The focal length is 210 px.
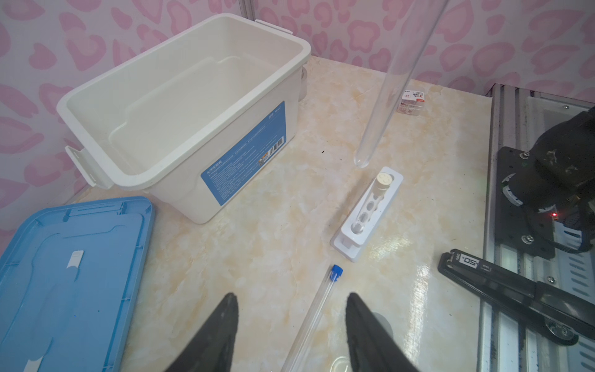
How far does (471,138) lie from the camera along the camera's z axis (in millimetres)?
438

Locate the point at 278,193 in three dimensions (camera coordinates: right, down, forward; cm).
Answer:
(-2.1, 1.5, 39.9)

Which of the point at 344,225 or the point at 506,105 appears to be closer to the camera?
the point at 344,225

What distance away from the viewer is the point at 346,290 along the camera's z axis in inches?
12.15

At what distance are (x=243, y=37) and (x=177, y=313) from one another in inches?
18.38

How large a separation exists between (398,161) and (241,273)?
35.7 centimetres

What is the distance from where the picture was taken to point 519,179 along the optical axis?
33.2 centimetres

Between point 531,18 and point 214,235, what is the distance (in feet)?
2.444

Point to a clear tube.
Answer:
[395,81]

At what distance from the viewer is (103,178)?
0.840ft

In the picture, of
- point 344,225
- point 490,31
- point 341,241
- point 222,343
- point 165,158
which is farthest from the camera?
point 490,31

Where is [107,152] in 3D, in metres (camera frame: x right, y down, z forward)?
(-0.219, -0.037, 0.250)

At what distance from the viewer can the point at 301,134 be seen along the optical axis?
474 mm

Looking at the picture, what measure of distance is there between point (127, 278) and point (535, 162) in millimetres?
654

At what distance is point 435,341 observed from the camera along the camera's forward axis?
0.273m

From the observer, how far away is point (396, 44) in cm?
56.8

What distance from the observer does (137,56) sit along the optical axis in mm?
345

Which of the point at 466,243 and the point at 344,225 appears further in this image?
the point at 466,243
